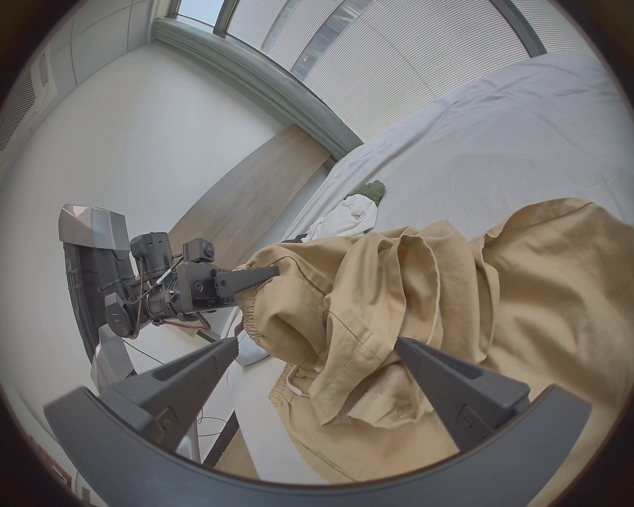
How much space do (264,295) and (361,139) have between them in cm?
135.7

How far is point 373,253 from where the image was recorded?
14.6 centimetres

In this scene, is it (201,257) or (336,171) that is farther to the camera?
(336,171)

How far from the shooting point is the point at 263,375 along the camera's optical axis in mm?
293

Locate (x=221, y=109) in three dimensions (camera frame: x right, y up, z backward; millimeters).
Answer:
(-694, 1052, -909)

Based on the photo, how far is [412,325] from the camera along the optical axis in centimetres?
11.3

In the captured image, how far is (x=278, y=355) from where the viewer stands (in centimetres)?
15.6

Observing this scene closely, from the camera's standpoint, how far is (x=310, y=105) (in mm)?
935

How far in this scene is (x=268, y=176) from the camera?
0.971 meters

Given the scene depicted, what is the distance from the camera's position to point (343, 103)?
3.095 feet

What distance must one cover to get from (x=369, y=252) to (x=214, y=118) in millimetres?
1412

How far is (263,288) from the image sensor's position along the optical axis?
17.3cm

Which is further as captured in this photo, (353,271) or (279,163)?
(279,163)

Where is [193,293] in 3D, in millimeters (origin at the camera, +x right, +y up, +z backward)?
(-119, -38, -142)

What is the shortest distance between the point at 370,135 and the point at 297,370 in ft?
4.538

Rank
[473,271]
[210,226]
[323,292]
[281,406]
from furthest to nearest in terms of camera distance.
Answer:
1. [210,226]
2. [281,406]
3. [323,292]
4. [473,271]

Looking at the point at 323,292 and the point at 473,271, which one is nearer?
the point at 473,271

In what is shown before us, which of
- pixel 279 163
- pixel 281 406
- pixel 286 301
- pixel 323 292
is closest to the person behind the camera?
pixel 286 301

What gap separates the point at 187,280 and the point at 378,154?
29.18 inches

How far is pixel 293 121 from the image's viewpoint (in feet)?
3.607

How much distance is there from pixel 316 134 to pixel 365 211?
112.3 cm

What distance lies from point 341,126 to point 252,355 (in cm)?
134.6

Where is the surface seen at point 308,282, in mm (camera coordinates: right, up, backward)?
(-8, -29, -174)
